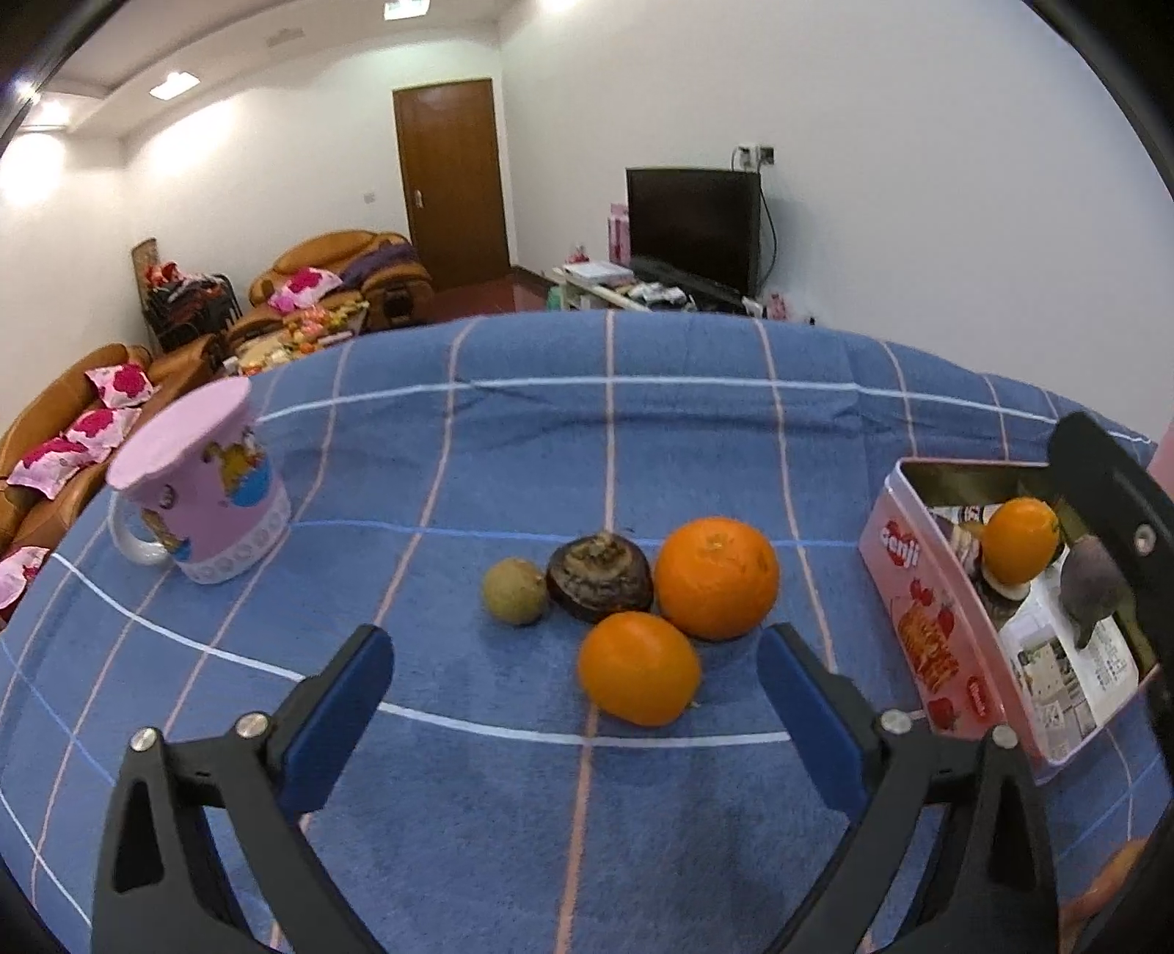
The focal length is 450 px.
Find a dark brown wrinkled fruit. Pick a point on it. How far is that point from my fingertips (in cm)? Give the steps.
Where the fingertips would meet: pixel (572, 619), depth ≈ 13.1 cm
Dark brown wrinkled fruit: pixel (600, 578), depth ≈ 16.1 cm
Ahead = object depth − fingertip depth = 16.1 − 13.1 = 3.0 cm
Right of the fingertips ≈ 1.0 cm
Down from the fingertips ≈ -0.7 cm
Straight-line distance = √(ahead² + right² + down²) = √(3.0² + 1.0² + (-0.7)²) = 3.2 cm
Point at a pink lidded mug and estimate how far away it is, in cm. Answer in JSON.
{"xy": [199, 489], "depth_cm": 16.0}
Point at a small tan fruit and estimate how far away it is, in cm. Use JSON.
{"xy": [516, 602], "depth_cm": 15.9}
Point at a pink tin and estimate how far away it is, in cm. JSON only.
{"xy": [921, 610], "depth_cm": 13.4}
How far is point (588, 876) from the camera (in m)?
0.10
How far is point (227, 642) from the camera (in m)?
0.16
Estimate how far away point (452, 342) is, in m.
0.25
